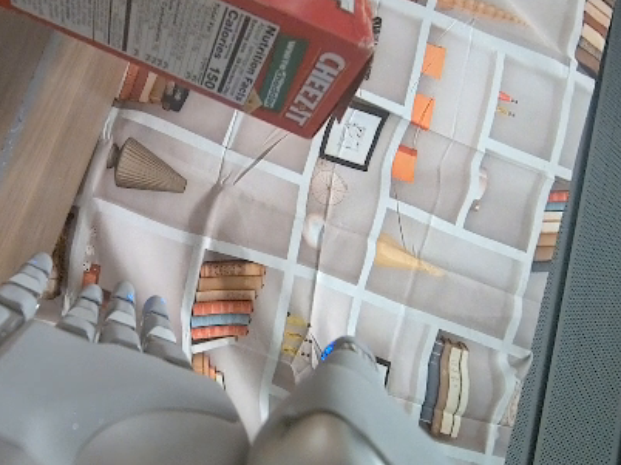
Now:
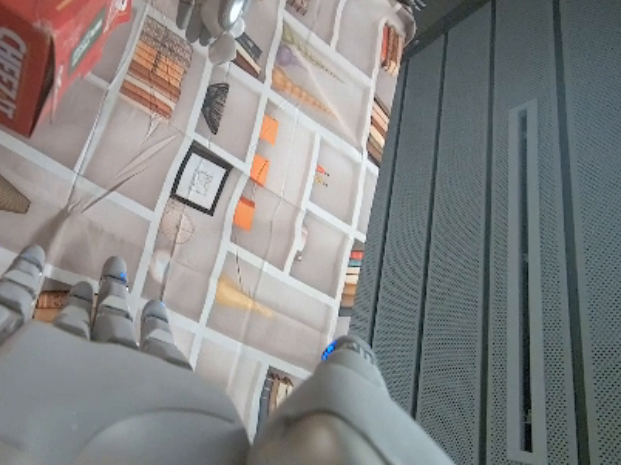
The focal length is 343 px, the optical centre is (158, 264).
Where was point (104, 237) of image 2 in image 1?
[255, 206]
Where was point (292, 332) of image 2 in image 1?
[468, 293]
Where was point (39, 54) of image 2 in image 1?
[352, 69]
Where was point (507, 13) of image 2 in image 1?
out of view
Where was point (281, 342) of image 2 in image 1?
[454, 303]
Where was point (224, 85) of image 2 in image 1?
[376, 20]
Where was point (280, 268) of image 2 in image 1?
[451, 221]
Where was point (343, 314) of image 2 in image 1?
[538, 269]
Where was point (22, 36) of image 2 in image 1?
[341, 56]
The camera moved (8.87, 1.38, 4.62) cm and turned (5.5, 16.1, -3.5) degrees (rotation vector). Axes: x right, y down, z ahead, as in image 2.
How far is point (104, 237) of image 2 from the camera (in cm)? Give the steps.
In image 1: (255, 206)
Lens distortion: small
Without the rotation = (255, 206) rotated by (-5.5, -16.1, 3.5) degrees = (158, 244)
Disparity in x = 158 - 104 = 54 px
Pixels from centre = 158 - 158 = 0 px
Depth = (focal length × move right - pixels from centre × move ahead) / disparity = (343 × 8.87 - 0 × 4.62) / 54 = (3042.41 - 0) / 54 = 3042.41 / 54 = 56.3 cm
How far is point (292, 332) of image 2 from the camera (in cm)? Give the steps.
In image 1: (468, 293)
Lens distortion: small
Without the rotation = (468, 293) rotated by (-5.5, -16.1, 3.5) degrees = (325, 332)
Disparity in x = 325 - 292 = 33 px
Pixels from centre = 325 - 158 = 167 px
Depth = (focal length × move right - pixels from centre × move ahead) / disparity = (343 × 8.87 - 167 × 4.62) / 33 = (3042.41 - 771.54) / 33 = 2270.87 / 33 = 68.8 cm
